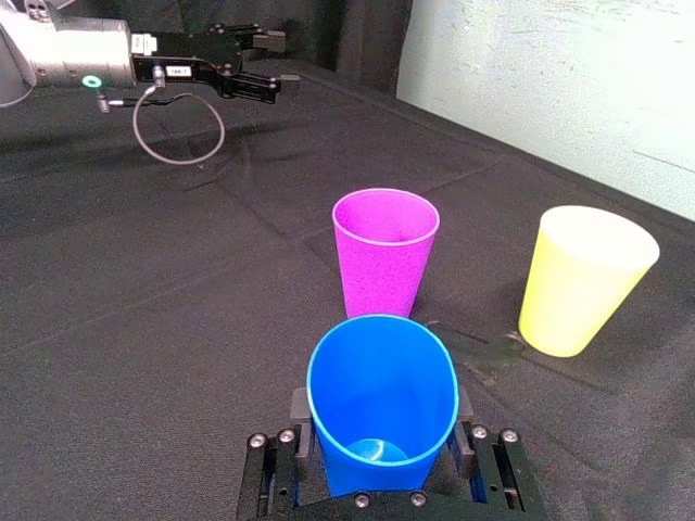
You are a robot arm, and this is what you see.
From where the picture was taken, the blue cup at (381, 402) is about 7.6 in away.
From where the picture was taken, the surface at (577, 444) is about 9.1 in away.
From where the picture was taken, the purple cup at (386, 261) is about 9.4 in away.
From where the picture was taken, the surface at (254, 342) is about 11.1 in away.
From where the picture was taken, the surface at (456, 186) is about 18.2 in away.
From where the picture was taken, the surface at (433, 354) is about 6.7 in away.
